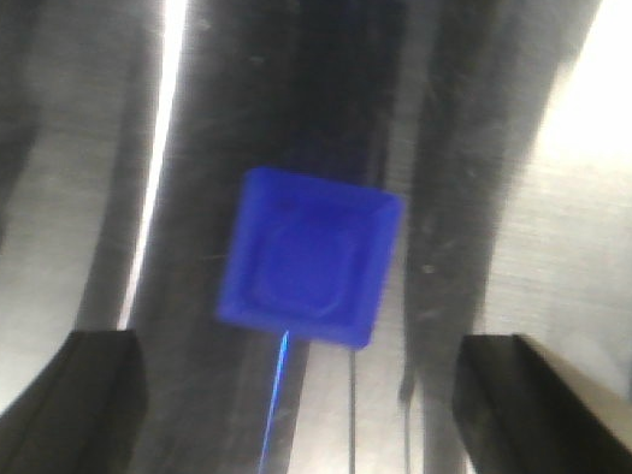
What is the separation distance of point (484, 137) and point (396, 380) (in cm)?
10.3

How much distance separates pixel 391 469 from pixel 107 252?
0.146 m

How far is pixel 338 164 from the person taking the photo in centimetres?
23.8

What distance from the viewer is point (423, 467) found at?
0.810ft

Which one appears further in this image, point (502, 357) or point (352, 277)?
point (352, 277)

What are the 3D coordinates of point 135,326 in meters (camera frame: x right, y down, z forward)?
(-0.075, 0.037, 0.246)

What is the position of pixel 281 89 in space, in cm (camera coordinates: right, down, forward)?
(-1.4, -5.9, 23.7)

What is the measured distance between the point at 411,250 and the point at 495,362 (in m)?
0.138

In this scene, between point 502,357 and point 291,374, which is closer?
point 502,357

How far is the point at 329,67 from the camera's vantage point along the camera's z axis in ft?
0.775

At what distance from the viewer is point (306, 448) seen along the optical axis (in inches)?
9.74

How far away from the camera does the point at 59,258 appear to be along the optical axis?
0.244 m

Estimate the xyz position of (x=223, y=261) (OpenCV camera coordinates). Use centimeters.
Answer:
(-3.8, 1.0, 24.3)

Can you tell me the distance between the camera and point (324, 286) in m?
0.225

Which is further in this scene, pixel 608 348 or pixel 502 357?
pixel 608 348

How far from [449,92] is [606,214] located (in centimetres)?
7.7

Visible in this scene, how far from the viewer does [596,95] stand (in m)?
0.236

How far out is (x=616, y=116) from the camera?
0.774 feet

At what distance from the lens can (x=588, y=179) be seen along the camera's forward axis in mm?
238

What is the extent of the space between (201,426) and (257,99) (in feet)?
0.447
